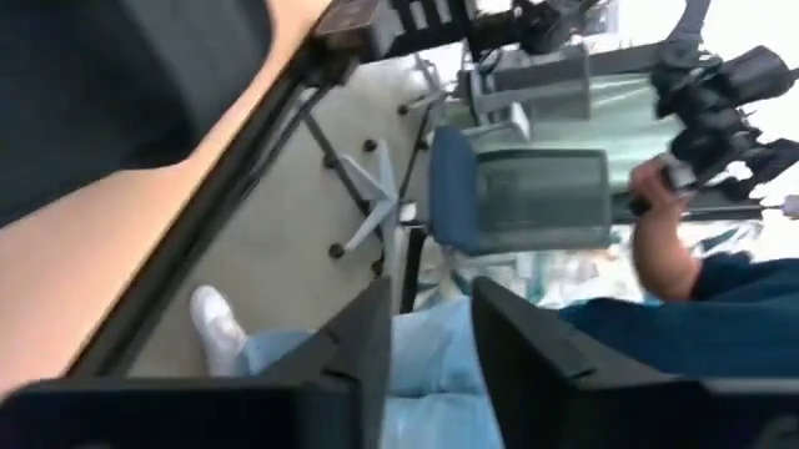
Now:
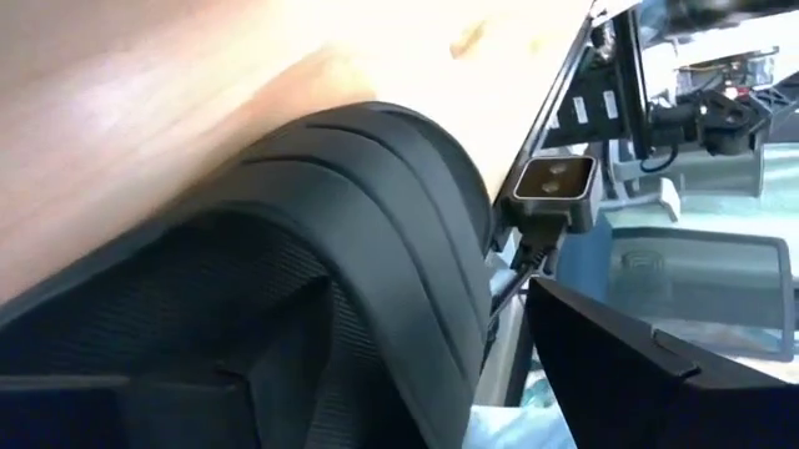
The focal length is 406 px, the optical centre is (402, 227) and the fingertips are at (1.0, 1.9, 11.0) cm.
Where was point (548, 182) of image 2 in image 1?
[346, 20]
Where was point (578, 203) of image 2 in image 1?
[367, 31]
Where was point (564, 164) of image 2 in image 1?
[360, 6]
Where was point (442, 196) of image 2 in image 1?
out of view
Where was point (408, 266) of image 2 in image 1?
out of view
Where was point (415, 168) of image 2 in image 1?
out of view
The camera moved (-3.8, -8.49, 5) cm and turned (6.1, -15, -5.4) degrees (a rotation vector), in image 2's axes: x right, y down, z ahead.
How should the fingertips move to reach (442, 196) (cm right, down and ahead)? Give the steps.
Same point in image 1: out of view, so can't triangulate
Depth by eye: about 11.4 cm
Right of the camera = (x - centre x) * depth / focal length = (442 - 402) * 11.4 / 406 = 1.1 cm
Down from the camera = (y - centre y) * depth / focal length = (196 - 227) * 11.4 / 406 = -0.9 cm
Offset = (right, down, depth) - fingertips = (1.1, -0.9, 11.4) - (1.0, 1.9, 11.0) = (0.1, -2.8, 0.4) cm
Between the fingers? no
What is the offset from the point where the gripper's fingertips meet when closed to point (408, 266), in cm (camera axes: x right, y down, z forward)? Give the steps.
Same point in image 1: out of view, so can't triangulate
Depth by eye: about 9.8 cm
Right of the camera = (x - centre x) * depth / focal length = (408 - 402) * 9.8 / 406 = 0.1 cm
Down from the camera = (y - centre y) * depth / focal length = (266 - 227) * 9.8 / 406 = 0.9 cm
Offset = (right, down, depth) - fingertips = (0.1, 0.9, 9.8) - (1.0, 1.9, 11.0) = (-0.9, -1.0, -1.2) cm
Between the fingers? maybe
